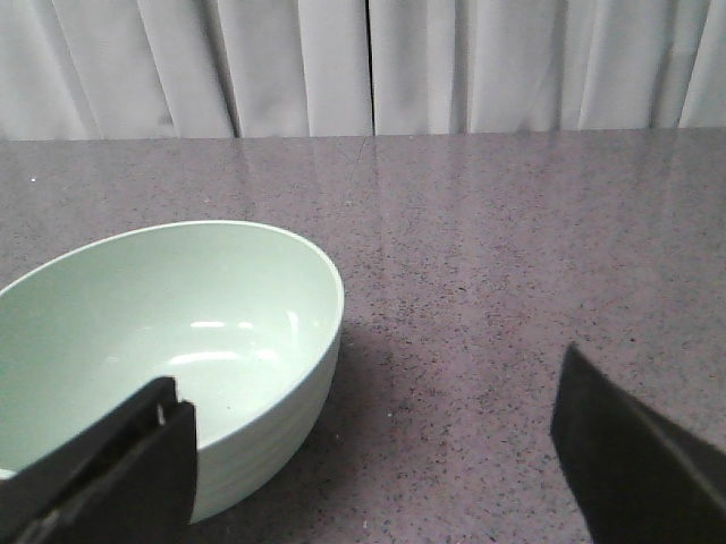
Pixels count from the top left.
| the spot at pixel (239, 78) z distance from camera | 75 cm. |
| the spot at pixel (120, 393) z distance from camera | 35 cm. |
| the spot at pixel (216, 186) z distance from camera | 66 cm. |
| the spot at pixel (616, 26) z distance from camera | 65 cm. |
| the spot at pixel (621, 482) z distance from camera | 9 cm. |
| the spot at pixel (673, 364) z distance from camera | 37 cm. |
